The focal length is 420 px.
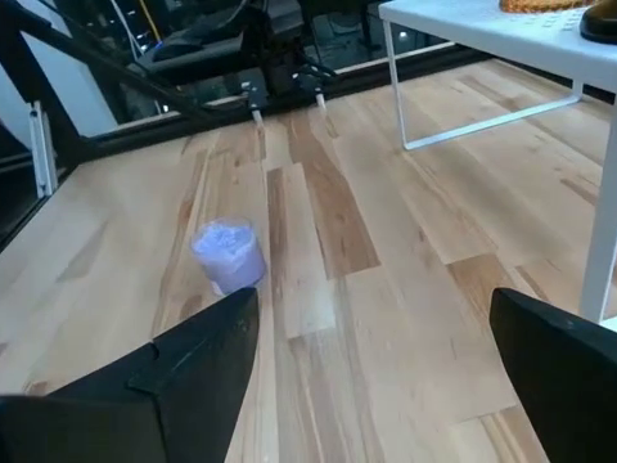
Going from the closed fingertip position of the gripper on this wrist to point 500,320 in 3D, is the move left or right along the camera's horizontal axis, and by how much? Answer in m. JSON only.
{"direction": "right", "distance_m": 0.027}

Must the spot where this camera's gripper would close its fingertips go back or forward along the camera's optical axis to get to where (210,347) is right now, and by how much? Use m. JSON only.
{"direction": "back", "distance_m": 0.031}

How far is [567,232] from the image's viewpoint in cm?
29.9

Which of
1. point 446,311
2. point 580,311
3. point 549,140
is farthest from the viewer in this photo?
point 549,140

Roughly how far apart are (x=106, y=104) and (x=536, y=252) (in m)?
3.566

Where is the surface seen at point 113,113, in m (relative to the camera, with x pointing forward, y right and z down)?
(3.317, -1.484, -0.902)

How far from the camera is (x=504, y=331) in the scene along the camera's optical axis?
0.312 feet

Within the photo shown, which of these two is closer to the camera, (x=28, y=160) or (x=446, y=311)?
(x=446, y=311)

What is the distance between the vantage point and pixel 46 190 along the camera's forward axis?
0.634 meters

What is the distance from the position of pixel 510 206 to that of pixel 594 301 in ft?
0.486

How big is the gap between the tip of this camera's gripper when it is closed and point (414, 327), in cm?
17.0

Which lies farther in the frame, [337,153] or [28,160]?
[28,160]

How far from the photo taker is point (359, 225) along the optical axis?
1.233 ft

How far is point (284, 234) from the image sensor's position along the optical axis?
39.2 centimetres

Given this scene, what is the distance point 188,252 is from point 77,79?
10.856 ft

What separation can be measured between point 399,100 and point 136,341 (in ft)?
1.138

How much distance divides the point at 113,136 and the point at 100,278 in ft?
1.355

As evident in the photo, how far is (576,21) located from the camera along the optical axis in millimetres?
201

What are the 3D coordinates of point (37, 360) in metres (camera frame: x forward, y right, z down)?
(0.331, -0.204, 0.098)

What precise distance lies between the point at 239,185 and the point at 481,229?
28.7 cm

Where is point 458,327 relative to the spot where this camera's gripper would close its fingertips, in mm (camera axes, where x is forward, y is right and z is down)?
(148, 75, 42)

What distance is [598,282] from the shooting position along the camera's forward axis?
200mm

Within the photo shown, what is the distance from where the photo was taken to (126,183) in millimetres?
596

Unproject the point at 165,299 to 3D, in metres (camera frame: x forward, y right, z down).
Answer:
(0.357, -0.118, 0.056)

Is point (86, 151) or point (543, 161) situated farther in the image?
point (86, 151)

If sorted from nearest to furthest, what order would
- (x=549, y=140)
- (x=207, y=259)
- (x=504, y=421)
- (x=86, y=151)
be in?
(x=504, y=421)
(x=207, y=259)
(x=549, y=140)
(x=86, y=151)

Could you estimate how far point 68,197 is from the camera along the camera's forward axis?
0.605 meters
